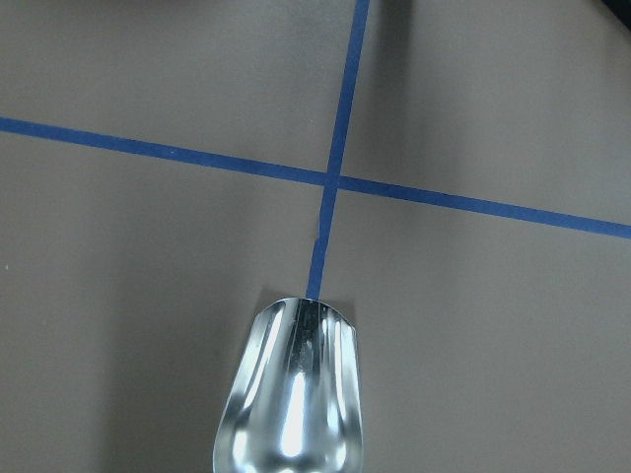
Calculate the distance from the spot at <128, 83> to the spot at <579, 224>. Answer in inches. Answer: around 13.9 inches
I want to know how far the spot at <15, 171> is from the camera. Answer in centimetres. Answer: around 32.8 centimetres
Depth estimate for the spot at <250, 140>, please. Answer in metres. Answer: around 0.337 metres
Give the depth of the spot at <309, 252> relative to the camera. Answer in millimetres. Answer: around 337 millimetres
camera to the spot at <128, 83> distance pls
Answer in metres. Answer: around 0.333 metres
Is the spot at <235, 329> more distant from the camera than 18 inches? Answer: no
